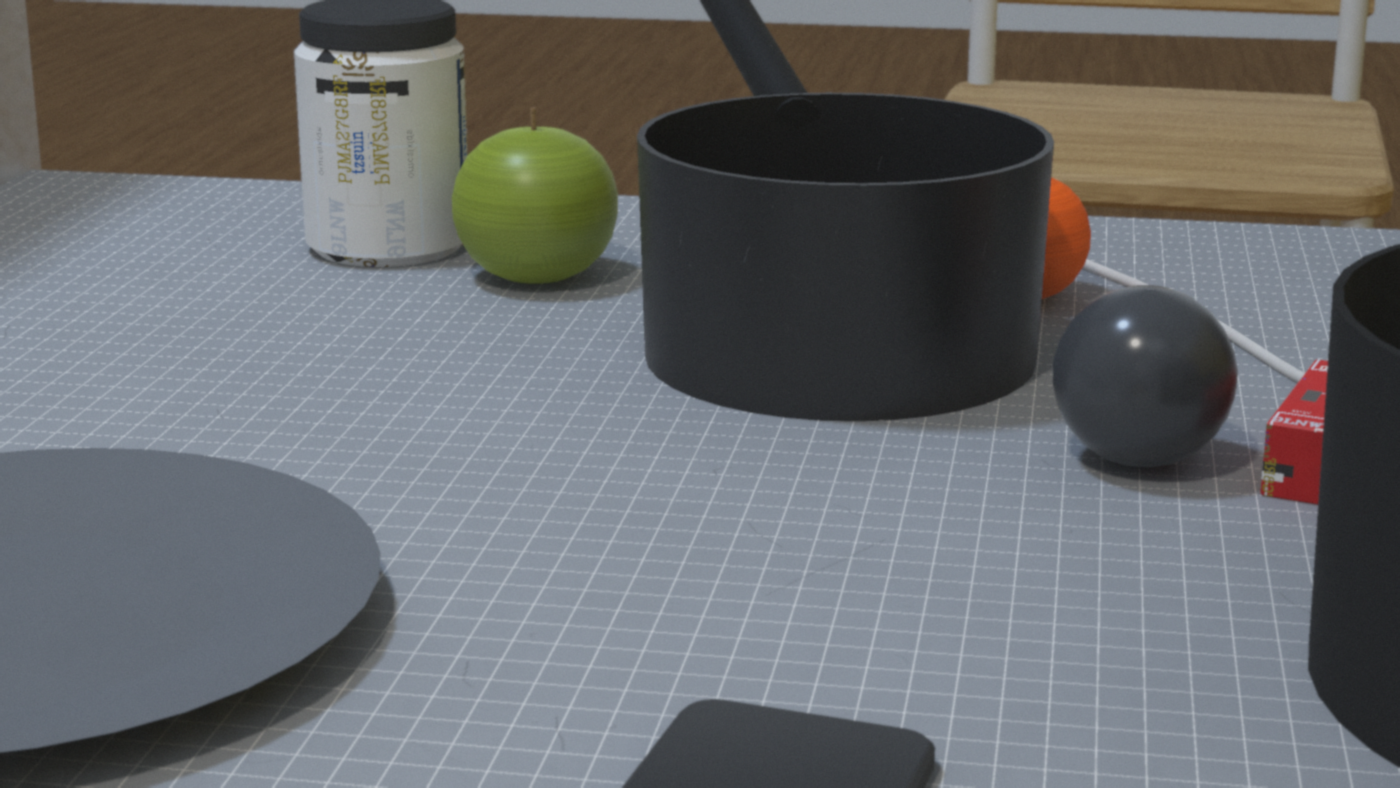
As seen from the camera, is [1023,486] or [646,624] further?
[1023,486]

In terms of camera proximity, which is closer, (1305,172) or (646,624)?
(646,624)

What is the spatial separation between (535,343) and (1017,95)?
1.502 meters

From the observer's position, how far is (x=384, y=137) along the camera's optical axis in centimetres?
106.9

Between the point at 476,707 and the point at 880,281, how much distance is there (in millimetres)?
283

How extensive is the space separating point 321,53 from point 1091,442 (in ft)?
1.427

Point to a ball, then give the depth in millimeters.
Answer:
(1145, 376), 806 millimeters

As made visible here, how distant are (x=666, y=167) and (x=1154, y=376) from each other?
0.212 meters

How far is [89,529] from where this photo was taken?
0.775m

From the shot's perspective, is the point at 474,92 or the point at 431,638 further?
the point at 474,92

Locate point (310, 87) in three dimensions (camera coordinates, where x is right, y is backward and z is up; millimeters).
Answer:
(-183, -1074, 144)

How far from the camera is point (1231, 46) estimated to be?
5.154 m

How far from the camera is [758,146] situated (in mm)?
1014

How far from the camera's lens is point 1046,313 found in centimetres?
102.6

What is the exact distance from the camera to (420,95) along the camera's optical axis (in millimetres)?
1070

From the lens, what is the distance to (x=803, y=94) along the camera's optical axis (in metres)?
1.014

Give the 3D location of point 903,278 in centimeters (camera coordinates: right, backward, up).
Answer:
(7.8, -87.2, 4.4)

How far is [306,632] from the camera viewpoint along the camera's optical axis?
0.675 m
